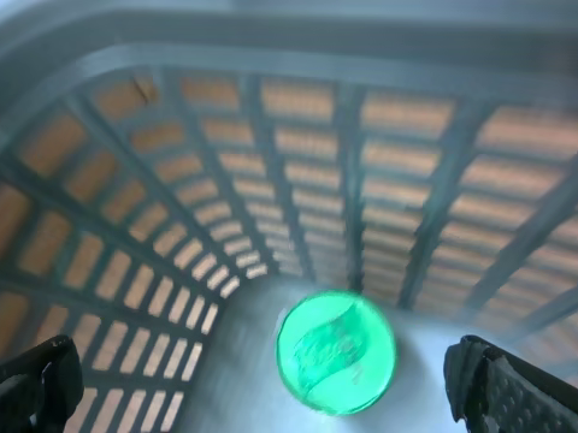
How wide do my fingers need to spread to hold the round green lid, in centimetres? Answer in JSON.
=> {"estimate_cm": 6.4}
I need the actual distance from the grey basket seen at <149, 152> to the round green lid seen at <336, 343>, not the on-screen one. Use centimetres. Answer in JSON.
=> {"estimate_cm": 13.7}
Range to the grey basket, in centimetres? Answer in JSON.
=> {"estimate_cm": 17.6}
